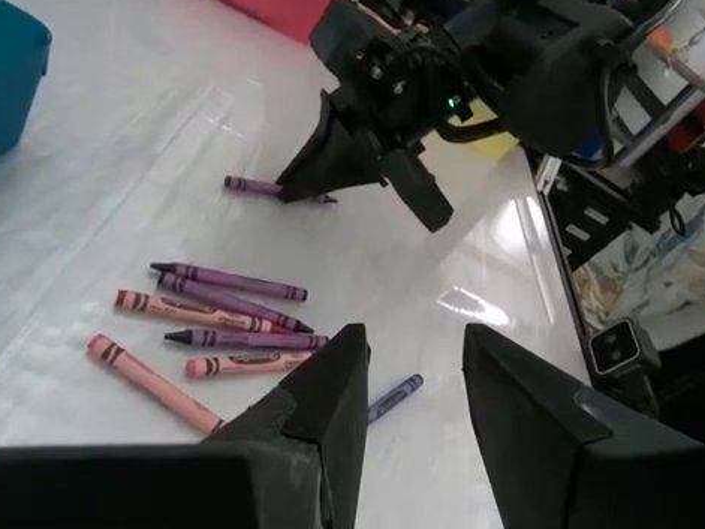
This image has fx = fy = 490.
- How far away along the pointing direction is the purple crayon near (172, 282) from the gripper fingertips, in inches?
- About 5.7 in along the axis.
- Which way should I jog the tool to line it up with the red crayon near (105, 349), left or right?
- From what I can see, left.
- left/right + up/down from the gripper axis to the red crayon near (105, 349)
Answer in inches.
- The alignment correction needed for the red crayon near (105, 349) in the gripper's frame is 5.2 in left and 2.2 in down.
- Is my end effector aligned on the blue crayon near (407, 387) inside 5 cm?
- Nope.
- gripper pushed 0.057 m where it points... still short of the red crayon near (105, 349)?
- Yep.
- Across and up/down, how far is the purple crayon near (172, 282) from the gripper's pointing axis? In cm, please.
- The alignment correction needed for the purple crayon near (172, 282) in the gripper's own frame is 11.7 cm left and 4.2 cm down.
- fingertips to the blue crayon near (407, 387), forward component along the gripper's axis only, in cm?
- 16.1 cm.
